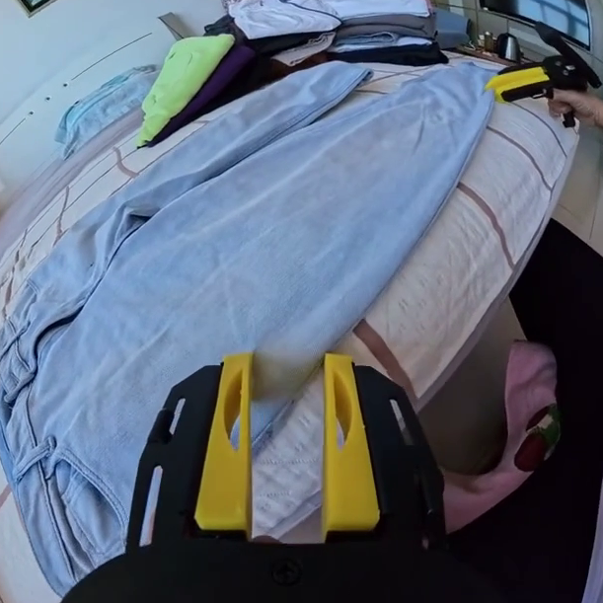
> Estimate depth: point (327, 174). Report lengths in cm. A rough figure will do.
Around 30 centimeters.
> Is it the case that point (89, 463) is closer to the camera than point (68, 315)? Return a boolean.
True
> If I'm looking through this camera, how far away is point (145, 329) (cm)? A rough figure will do.
Around 22 centimeters.
> Find the distance between point (245, 298) and the camera. Report lengths in cm. A rough figure will do.
Around 22 centimeters.
> I'm wondering how far point (68, 315) is from point (327, 174). Report lengths in cm. A rough figure will do.
Around 33 centimeters.
